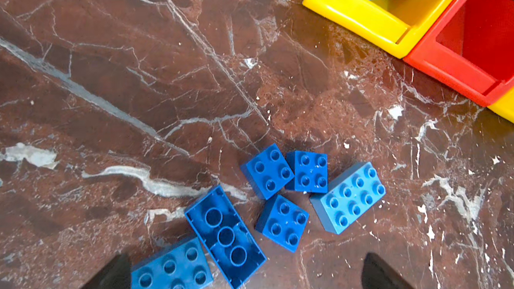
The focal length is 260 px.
Operator: Which side edge of the image, left or right, would the light blue lego at 356,188 reach if pushed sideways along the longest route out?
Robot: Left
Operator: If I drag the light blue lego at 356,188 straight toward the small dark blue lego at 214,220, which way does it move in the image, left or right?
Robot: Left
Operator: If the camera had to dodge the red container at 483,46, which way should it dodge, left or right?
Robot: Left
Operator: To protect a centred gripper from the red container at 483,46, on which side should a bumper pad go, left or right?
Robot: Right
